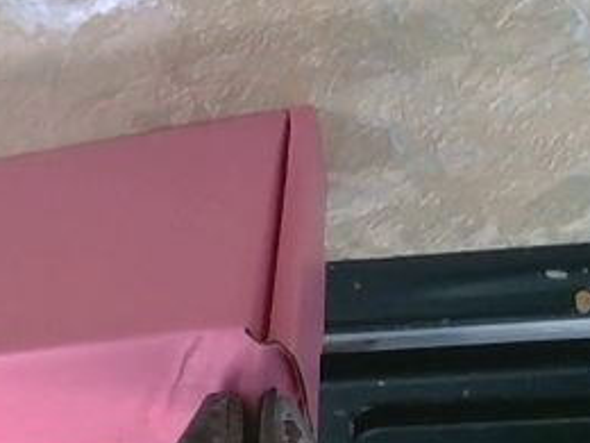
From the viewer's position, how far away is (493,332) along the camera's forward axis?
26.5cm

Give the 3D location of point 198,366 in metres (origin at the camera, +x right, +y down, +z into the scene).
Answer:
(-0.016, 0.024, 0.148)

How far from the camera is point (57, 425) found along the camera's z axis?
158mm

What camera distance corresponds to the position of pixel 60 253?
0.577 ft

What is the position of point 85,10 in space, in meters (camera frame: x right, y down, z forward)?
(-0.046, -0.046, 0.197)

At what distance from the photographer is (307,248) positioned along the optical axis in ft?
0.58

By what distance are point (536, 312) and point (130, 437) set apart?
146mm

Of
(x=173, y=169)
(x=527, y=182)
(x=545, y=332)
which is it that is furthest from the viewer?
(x=545, y=332)

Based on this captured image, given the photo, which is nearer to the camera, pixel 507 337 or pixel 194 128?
pixel 194 128

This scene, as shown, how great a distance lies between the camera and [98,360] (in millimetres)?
150

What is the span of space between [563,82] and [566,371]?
8.9 cm

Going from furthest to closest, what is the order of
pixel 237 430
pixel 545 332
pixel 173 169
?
pixel 545 332, pixel 173 169, pixel 237 430

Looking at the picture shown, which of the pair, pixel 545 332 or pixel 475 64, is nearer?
pixel 475 64

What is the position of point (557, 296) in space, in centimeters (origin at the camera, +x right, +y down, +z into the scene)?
(7.6, 2.2, 26.0)

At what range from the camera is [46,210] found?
192mm

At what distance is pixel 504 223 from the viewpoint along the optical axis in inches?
8.85

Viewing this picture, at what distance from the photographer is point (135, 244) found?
17.3 centimetres

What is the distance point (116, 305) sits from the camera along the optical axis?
15.7 cm

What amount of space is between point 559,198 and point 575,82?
3.1 centimetres

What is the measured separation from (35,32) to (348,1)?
0.229 ft

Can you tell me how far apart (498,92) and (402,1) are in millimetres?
31

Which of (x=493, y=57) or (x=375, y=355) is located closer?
(x=493, y=57)
